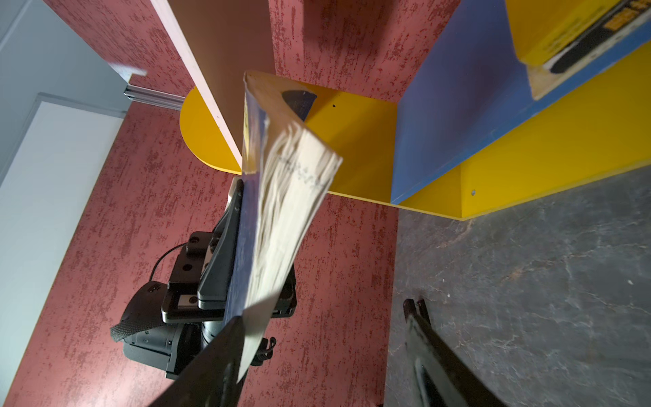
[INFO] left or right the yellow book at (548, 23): right
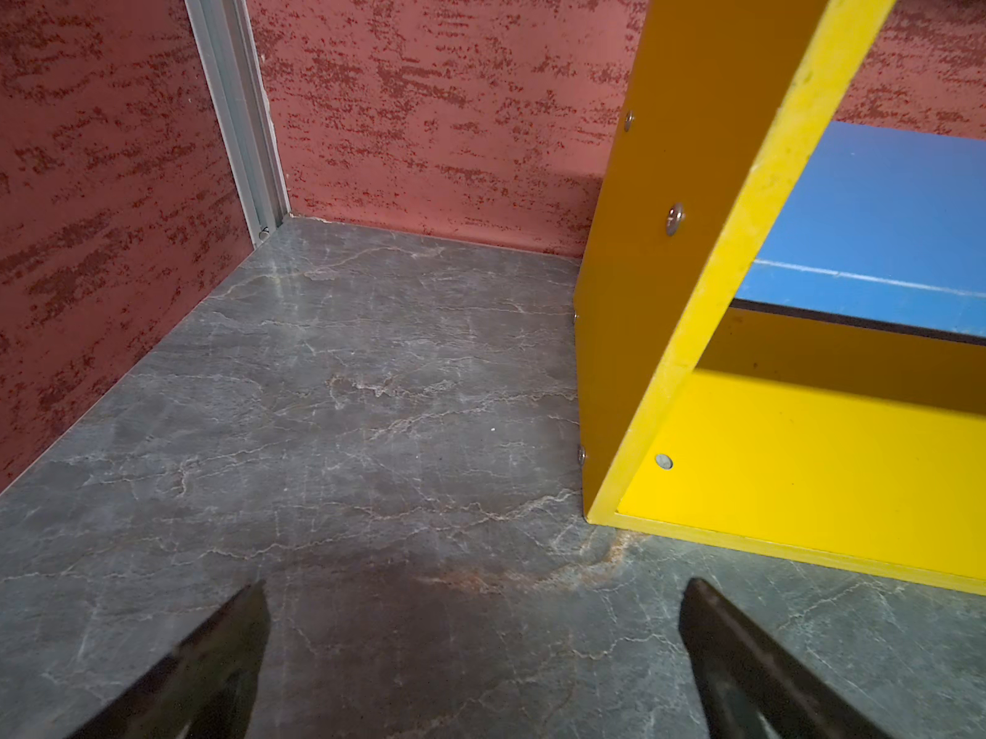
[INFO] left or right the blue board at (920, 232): right
